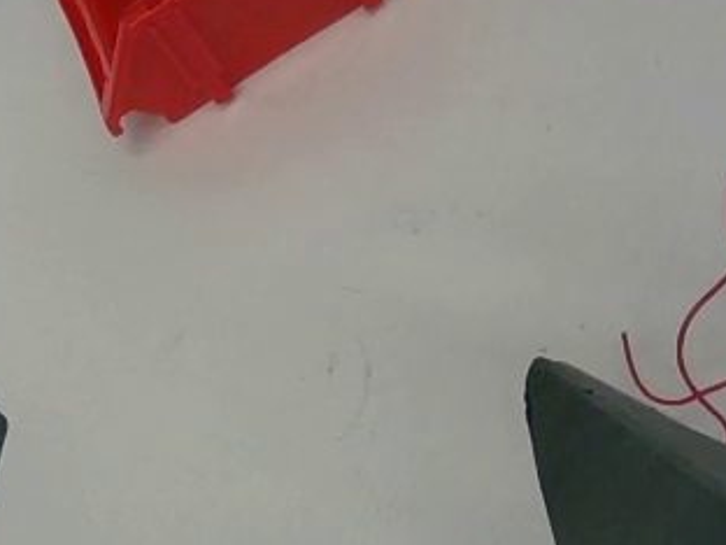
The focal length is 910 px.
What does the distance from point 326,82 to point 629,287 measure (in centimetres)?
18.1

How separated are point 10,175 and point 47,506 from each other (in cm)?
19.7

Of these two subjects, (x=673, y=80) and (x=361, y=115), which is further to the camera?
(x=361, y=115)

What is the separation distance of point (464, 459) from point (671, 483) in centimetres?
24.7

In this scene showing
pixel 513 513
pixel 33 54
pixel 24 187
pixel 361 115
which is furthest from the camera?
pixel 33 54

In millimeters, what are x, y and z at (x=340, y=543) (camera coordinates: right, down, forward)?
(-9, 103, 344)

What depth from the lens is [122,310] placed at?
1.396 feet

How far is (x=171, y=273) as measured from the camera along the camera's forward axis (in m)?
0.427

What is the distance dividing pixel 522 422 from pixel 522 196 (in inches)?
3.84

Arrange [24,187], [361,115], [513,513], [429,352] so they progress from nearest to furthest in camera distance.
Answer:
[513,513] → [429,352] → [361,115] → [24,187]

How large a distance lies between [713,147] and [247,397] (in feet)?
0.697

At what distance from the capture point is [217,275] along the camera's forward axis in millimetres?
418

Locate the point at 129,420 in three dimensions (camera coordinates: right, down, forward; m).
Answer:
(-0.105, 0.066, 0.398)

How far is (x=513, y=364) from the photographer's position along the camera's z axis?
1.166 ft

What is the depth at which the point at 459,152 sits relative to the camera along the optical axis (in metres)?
0.407

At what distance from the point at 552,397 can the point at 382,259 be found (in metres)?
0.252

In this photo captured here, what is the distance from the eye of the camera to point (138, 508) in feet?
1.237

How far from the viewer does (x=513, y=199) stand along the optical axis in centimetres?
38.8

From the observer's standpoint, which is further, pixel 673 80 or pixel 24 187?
pixel 24 187

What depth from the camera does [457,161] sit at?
40.5 cm

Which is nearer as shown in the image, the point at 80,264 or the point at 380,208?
the point at 380,208

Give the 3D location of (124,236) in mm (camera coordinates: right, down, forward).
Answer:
(-120, -18, 447)

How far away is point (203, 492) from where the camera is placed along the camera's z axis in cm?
37.1
